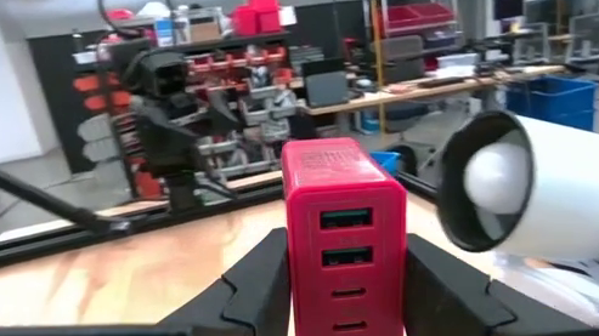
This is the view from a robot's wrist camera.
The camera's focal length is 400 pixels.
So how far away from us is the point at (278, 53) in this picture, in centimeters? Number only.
226.2
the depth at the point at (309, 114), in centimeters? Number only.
239.7
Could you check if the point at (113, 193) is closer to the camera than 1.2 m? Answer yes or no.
no
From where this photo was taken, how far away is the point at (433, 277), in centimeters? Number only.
7.6
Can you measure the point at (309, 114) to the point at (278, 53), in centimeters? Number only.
39.6
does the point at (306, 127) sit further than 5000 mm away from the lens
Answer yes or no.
no
